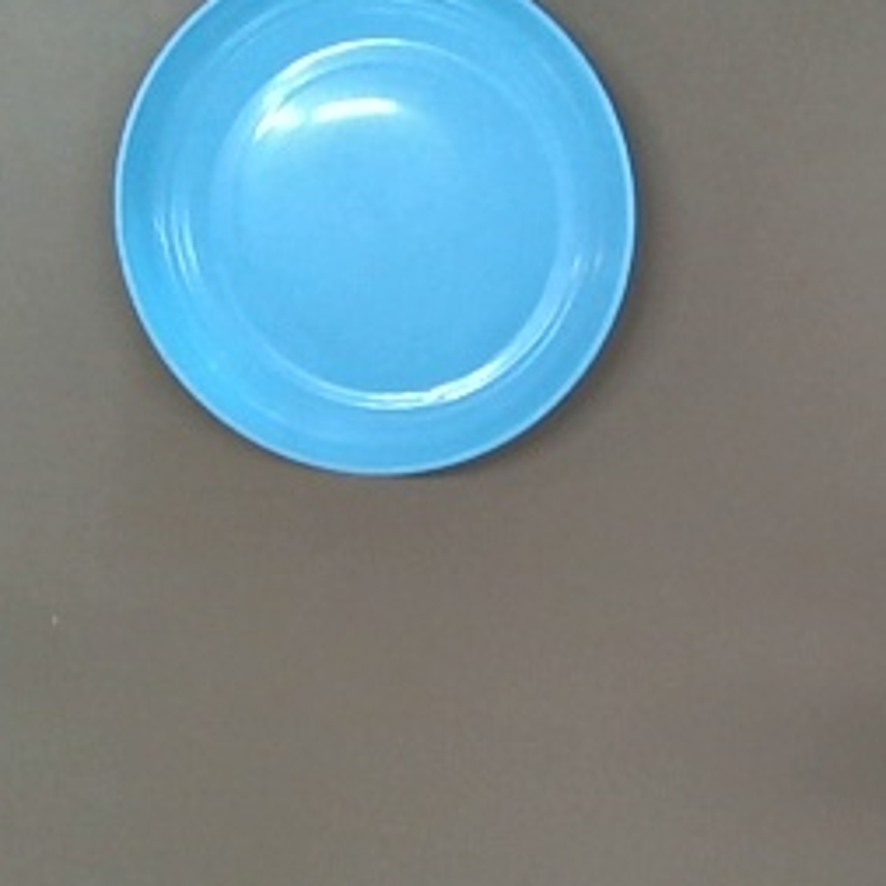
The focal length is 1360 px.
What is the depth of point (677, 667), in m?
0.571
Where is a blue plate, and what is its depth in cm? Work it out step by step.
Location: (372, 155)
Edges: (120, 210), (632, 210)
Span in pixels = 632 − 120 = 512 px
Actual span ≈ 19.8 cm
Depth = focal length × actual span ÷ span in pixels = 1360 × 19.8 ÷ 512 = 52.6 cm
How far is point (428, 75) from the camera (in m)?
0.525
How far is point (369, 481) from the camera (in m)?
0.560
